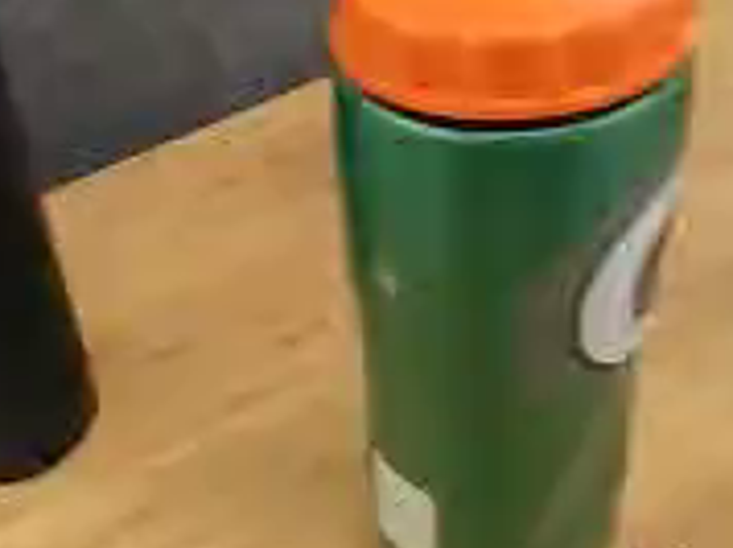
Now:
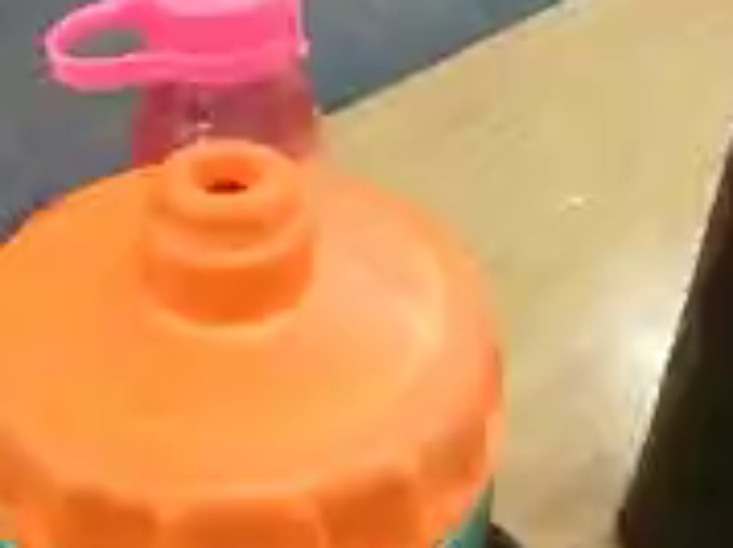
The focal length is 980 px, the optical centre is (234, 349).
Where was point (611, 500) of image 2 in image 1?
out of view
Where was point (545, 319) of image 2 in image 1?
out of view
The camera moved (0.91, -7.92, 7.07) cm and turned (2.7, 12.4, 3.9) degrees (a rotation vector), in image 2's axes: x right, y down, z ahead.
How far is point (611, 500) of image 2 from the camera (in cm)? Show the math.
Match in image 1: out of view, so can't triangulate
Depth ≈ 36.9 cm
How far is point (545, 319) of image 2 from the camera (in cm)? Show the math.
Match in image 1: out of view, so can't triangulate
Depth ≈ 44.3 cm
